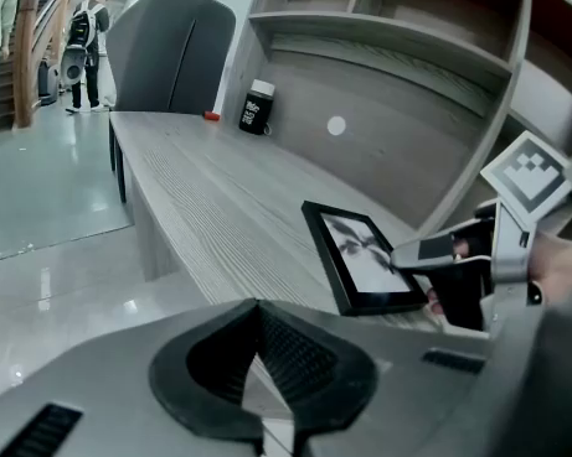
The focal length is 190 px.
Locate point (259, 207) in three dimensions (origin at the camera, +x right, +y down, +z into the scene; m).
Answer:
(-0.031, -0.025, 0.223)

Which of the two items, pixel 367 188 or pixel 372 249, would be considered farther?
pixel 367 188

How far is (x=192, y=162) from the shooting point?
246 mm

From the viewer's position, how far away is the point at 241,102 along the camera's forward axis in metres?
0.497

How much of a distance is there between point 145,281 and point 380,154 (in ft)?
3.317

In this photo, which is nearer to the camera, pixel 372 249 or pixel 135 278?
pixel 372 249

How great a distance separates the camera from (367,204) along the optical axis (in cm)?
38.8

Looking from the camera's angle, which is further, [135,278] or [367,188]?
[135,278]

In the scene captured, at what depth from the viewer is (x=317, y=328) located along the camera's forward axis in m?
0.078

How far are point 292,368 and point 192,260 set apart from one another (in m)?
0.099

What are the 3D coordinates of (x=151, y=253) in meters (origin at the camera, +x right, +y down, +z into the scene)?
(-0.529, 0.112, 0.634)

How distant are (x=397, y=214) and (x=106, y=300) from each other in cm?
107.6

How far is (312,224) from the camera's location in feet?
0.742

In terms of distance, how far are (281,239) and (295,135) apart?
1.447 feet

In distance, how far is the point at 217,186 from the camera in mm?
223

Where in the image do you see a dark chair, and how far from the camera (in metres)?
[173,52], 0.351 metres

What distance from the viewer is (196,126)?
0.400m

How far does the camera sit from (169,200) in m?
0.168
